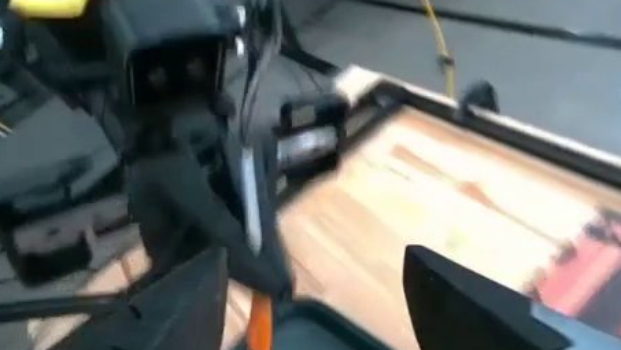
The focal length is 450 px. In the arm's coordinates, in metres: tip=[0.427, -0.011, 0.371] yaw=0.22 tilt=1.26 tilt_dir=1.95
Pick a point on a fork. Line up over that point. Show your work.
Fork: at (250, 201)
Where the gripper would land: below the image
Gap right in the image ≈ -0.040 m
Gap up in the image ≈ 0.070 m
Image right, in the arm's axes = (cos(yaw), sin(yaw)) = (cos(0.22), sin(0.22)) = (0.976, 0.218)
Image up, in the arm's axes = (-sin(yaw), cos(yaw)) = (-0.218, 0.976)
Move = gap right × image right + gap up × image up = -0.040 × (0.976, 0.218) + 0.070 × (-0.218, 0.976) = (-0.054, 0.060) m
Goal = tip + move = (0.427, -0.011) + (-0.054, 0.060) = (0.373, 0.049) m
Length of the move = √((-0.054)² + 0.060²) = 0.081 m
Lined up before the move (within 0.02 m)? 0.081 ≥ 0.02, so no
